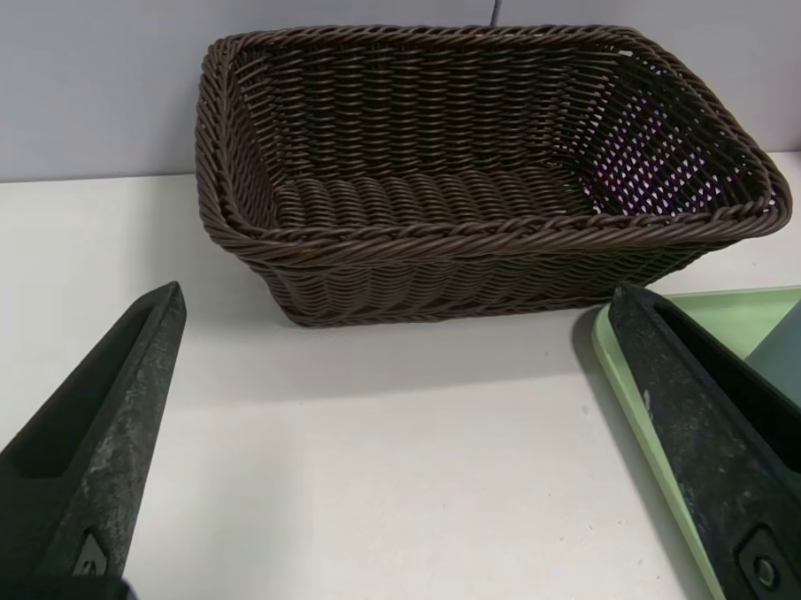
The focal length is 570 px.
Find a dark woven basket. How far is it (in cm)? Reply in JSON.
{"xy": [471, 171], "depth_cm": 42.4}
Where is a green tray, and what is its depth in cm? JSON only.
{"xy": [738, 315], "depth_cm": 35.3}
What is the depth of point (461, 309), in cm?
33.6
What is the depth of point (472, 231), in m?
0.254
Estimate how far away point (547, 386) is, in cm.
31.9
